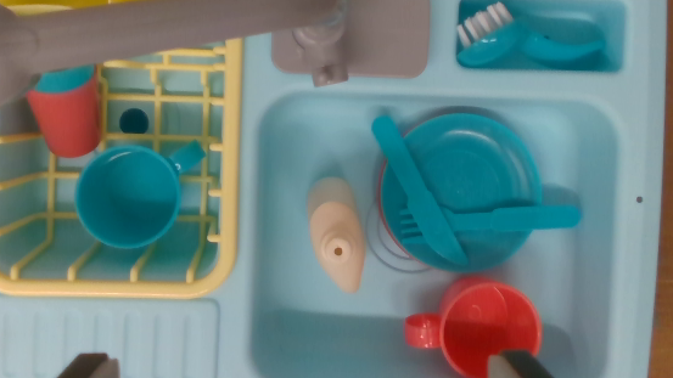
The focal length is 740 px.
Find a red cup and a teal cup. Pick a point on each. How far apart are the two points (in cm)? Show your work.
Red cup: at (486, 319), depth ~ 46.9 cm
Teal cup: at (128, 189), depth ~ 46.5 cm
Gap across the image ~ 23.9 cm
Depth gap = 46.9 - 46.5 = 0.4 cm
Distance = sqrt(gap across the image**2 + depth gap**2) = sqrt(23.9**2 + 0.4**2) = 23.9 cm
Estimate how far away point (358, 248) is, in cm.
38.6
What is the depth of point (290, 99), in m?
0.43
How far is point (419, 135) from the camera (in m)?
0.47
